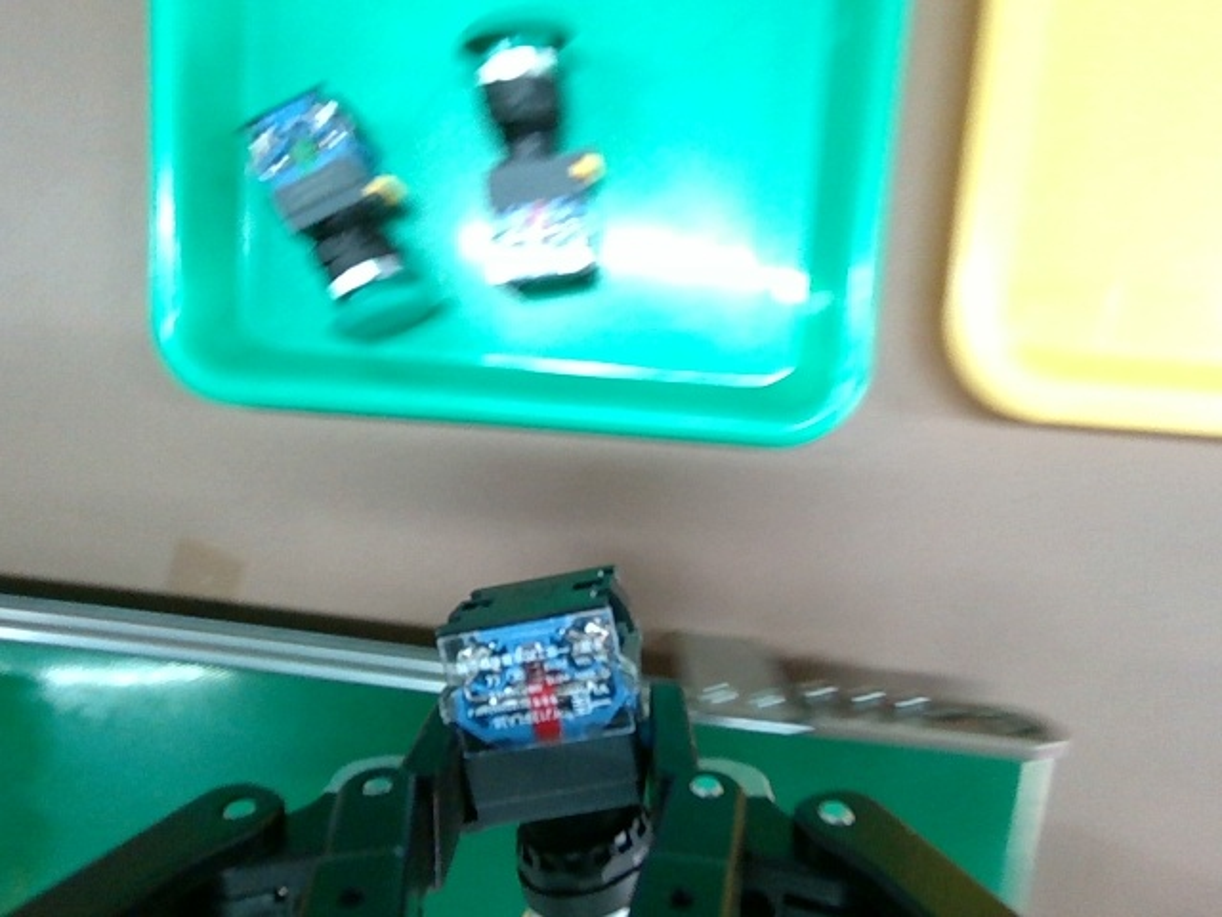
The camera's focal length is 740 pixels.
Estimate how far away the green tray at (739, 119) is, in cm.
25.6
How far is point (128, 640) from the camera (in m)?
0.232
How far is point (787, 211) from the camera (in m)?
0.268
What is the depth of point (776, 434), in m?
0.255
